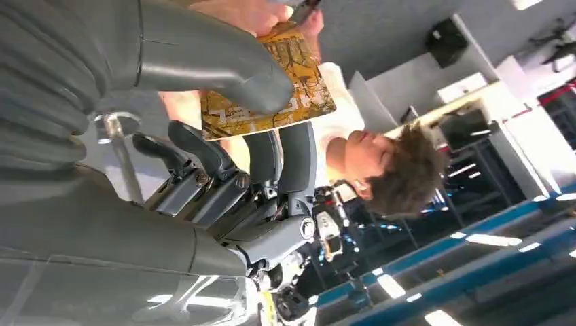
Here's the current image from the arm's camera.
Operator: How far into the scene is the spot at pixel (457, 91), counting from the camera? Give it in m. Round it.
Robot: 2.5 meters
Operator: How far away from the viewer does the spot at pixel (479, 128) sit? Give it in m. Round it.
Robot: 2.7 meters
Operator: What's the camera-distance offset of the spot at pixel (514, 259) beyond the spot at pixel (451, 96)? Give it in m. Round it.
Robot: 0.9 meters
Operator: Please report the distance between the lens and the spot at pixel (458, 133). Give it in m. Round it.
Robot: 2.8 meters
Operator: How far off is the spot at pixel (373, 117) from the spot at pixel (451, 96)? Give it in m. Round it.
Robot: 0.7 meters
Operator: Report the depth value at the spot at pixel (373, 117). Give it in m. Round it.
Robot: 2.8 meters
